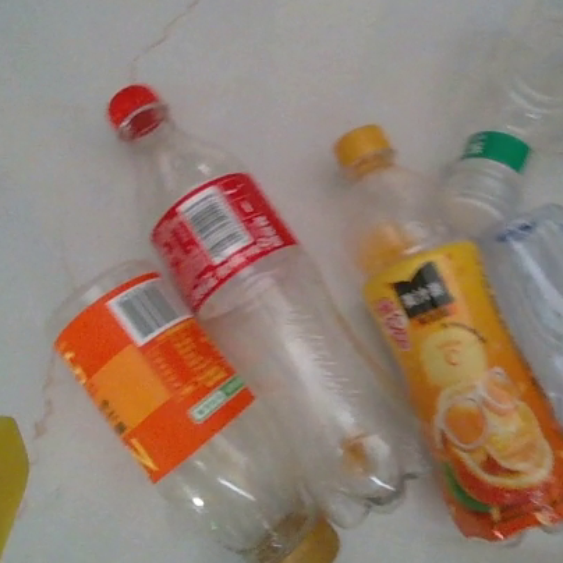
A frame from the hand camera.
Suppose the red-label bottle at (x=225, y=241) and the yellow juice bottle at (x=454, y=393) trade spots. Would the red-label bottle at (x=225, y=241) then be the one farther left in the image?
no

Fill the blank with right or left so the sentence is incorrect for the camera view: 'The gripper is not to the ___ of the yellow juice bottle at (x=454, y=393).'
left

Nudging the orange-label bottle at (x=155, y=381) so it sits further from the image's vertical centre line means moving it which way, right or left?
left

